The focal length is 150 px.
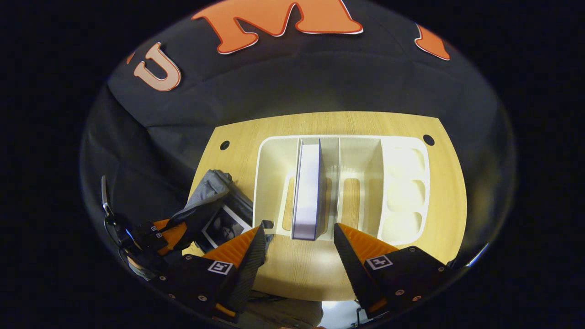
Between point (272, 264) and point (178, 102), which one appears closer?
point (272, 264)

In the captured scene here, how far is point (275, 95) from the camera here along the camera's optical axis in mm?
430

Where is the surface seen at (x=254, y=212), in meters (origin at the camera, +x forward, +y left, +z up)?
(0.291, 0.084, -0.107)

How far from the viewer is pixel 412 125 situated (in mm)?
380

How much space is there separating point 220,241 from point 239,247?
0.367 m

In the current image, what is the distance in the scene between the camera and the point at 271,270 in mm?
313

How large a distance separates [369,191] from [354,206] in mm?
57

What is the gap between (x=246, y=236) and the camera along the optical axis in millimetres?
117

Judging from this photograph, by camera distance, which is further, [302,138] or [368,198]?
[368,198]

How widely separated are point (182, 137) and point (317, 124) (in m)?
0.648

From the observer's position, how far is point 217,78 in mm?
333

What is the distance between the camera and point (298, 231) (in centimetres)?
14.4

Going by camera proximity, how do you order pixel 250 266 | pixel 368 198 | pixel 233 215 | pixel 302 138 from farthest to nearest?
pixel 233 215 → pixel 368 198 → pixel 302 138 → pixel 250 266

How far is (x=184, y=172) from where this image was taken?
80.3 cm

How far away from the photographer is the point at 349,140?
0.236 metres

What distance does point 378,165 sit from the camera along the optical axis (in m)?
0.245

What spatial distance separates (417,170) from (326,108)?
0.391 metres

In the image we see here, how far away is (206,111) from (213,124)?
11.3 cm

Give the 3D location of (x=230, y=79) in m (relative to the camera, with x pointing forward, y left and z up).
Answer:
(0.345, 0.199, 0.312)

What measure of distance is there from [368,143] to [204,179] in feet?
1.729

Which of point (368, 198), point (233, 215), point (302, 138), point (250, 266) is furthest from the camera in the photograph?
point (233, 215)

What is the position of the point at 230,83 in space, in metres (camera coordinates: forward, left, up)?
(0.362, 0.203, 0.307)
